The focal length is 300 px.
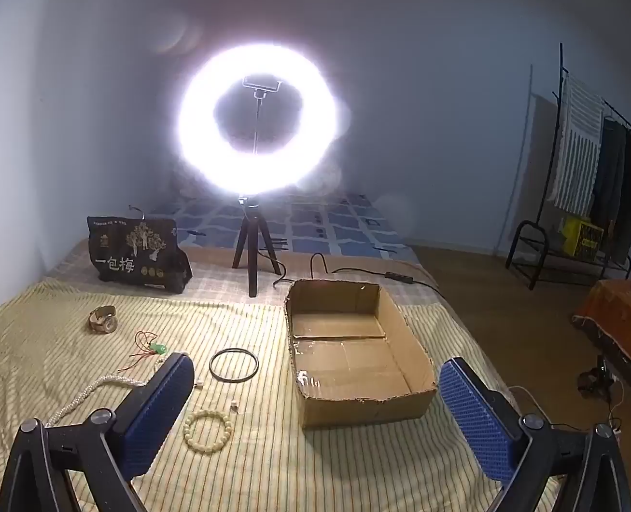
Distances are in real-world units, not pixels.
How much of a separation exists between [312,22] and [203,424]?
1956 millimetres

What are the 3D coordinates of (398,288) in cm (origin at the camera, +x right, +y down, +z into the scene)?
(19.1, 7.3, 66.1)

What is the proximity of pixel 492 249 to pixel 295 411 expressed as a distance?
2.227 metres

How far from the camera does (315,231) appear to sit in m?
1.035

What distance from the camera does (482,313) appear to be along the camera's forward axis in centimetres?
124.9

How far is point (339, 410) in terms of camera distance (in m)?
0.288

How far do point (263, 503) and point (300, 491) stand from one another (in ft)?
0.133

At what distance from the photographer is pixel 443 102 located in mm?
1614

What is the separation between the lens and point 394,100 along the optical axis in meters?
1.618

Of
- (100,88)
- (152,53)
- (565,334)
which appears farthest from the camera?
(565,334)

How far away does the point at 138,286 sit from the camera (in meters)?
0.540

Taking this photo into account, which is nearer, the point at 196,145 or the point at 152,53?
the point at 196,145

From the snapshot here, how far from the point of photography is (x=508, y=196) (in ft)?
6.108

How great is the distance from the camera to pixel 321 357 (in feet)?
1.380

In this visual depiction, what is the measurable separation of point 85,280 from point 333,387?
0.583 meters

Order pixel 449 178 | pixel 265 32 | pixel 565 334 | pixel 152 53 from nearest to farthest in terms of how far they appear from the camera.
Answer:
pixel 152 53 → pixel 565 334 → pixel 265 32 → pixel 449 178

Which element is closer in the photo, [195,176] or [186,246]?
[186,246]

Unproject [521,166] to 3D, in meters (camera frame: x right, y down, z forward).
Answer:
(1.543, -0.690, 1.766)

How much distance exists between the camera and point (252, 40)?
1.424 meters

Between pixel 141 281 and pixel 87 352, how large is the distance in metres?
0.212

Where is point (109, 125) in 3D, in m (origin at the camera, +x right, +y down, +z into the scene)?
(-0.655, -0.428, 0.715)

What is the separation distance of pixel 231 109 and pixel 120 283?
1.396 ft

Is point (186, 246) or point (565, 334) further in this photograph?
point (565, 334)
